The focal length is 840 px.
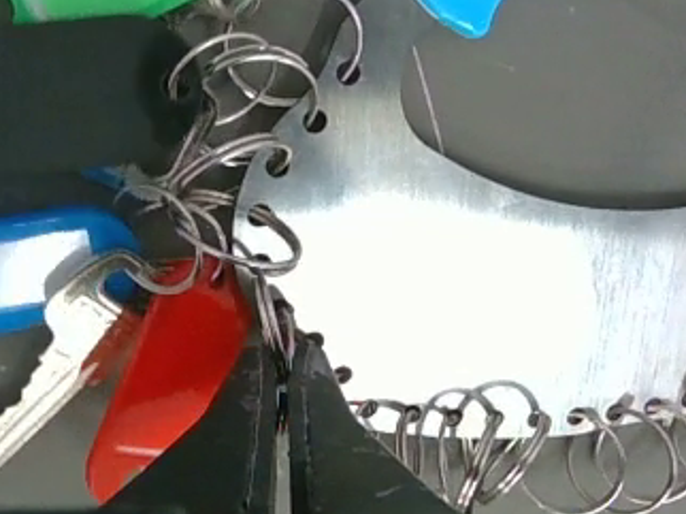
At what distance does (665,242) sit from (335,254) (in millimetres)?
70

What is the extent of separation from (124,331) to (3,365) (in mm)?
23

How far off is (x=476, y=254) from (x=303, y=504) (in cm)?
8.8

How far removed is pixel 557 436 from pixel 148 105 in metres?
0.111

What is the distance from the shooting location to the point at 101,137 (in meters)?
0.123

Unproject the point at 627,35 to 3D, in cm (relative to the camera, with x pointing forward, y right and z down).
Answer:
(15.7, 5.2, -4.1)

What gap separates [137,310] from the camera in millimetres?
140

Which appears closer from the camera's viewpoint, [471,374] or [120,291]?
[120,291]

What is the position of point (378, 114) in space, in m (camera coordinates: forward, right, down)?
(0.144, 0.006, -0.024)

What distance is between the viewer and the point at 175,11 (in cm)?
12.8

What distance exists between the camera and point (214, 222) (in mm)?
141

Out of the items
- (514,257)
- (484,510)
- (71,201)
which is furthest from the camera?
(484,510)

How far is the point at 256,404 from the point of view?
11.2 centimetres

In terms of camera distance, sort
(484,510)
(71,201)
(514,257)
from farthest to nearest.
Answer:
(484,510), (514,257), (71,201)

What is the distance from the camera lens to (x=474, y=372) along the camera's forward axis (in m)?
0.168

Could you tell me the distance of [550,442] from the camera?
0.183 m

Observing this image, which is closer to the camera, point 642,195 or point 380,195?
point 380,195

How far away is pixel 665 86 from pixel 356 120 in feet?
0.206

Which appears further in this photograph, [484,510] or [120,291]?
[484,510]

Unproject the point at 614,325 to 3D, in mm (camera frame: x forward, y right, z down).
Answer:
(175, 55, 14)

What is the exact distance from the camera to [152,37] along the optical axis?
121 mm

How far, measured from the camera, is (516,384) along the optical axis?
0.172 m

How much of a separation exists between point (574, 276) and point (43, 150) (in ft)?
0.338
